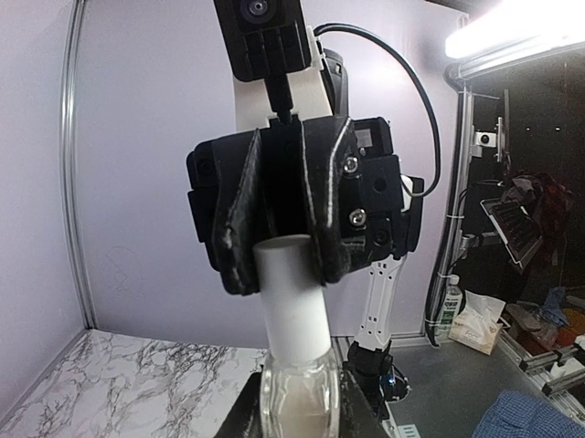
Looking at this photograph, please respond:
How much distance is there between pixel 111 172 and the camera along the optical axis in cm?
67.8

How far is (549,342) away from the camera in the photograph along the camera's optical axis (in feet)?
3.224

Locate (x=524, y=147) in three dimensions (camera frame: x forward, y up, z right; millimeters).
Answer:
(1455, 459, 1340)

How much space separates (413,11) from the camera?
60.8 cm

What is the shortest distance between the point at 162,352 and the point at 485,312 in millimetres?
875

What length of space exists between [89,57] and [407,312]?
1.114 m

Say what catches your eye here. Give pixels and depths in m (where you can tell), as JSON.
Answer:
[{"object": "white cap", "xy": [291, 291], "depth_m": 0.073}, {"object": "clear glass polish bottle", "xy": [301, 397]}]

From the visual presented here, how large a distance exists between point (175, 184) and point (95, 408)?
54.2cm

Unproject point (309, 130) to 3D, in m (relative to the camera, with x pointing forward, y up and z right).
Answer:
(0.109, 0.034, 0.004)

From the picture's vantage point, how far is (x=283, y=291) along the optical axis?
2.90 inches

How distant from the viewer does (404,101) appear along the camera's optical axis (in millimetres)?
666

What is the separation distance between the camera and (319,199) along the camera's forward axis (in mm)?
79

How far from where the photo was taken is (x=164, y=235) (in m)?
0.723

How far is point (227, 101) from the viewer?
2.140ft

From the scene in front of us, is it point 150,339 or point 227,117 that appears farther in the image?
point 150,339

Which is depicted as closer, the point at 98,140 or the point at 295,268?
the point at 295,268

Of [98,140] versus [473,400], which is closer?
[473,400]

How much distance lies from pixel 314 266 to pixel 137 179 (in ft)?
2.422
